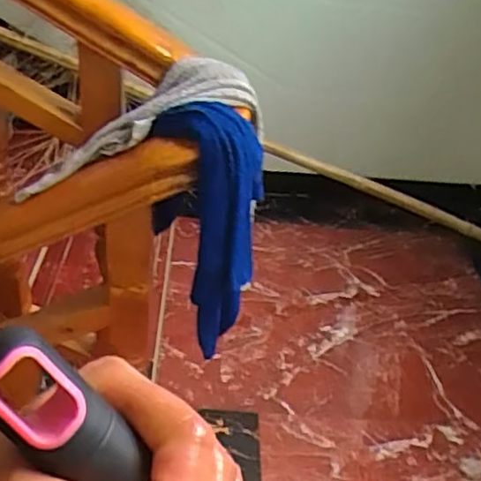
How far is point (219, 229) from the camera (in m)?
0.762
